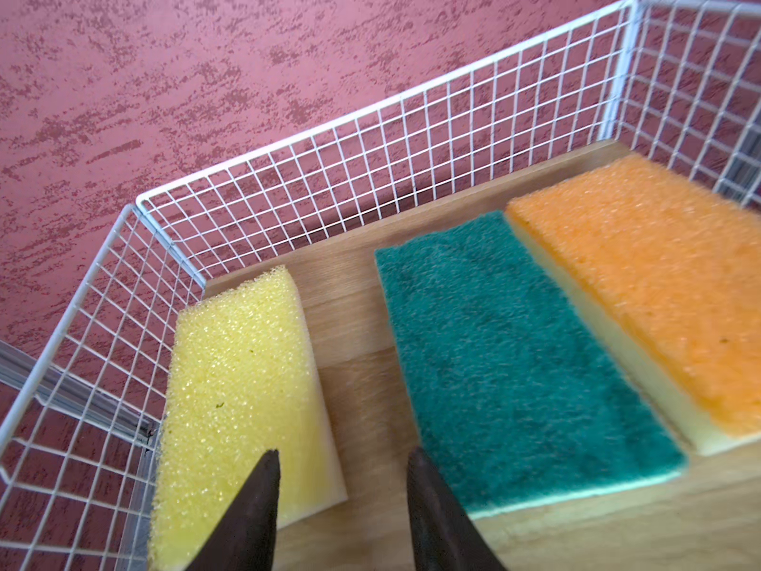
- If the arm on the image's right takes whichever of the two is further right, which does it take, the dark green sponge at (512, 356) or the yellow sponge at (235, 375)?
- the dark green sponge
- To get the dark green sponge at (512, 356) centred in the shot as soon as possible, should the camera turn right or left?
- right
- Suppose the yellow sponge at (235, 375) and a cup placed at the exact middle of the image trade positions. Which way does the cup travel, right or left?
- left
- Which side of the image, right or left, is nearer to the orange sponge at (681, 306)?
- right
